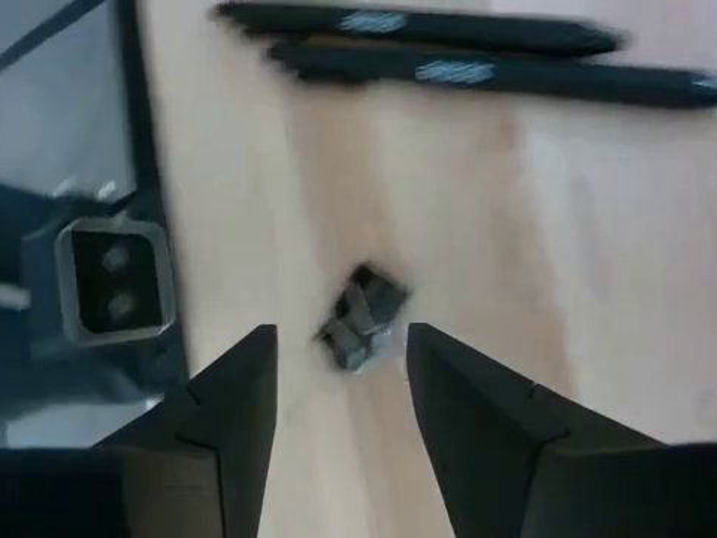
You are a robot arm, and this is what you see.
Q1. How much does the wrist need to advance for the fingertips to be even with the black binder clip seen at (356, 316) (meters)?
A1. 0.045m.

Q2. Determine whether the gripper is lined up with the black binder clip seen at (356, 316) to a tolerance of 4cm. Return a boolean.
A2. True

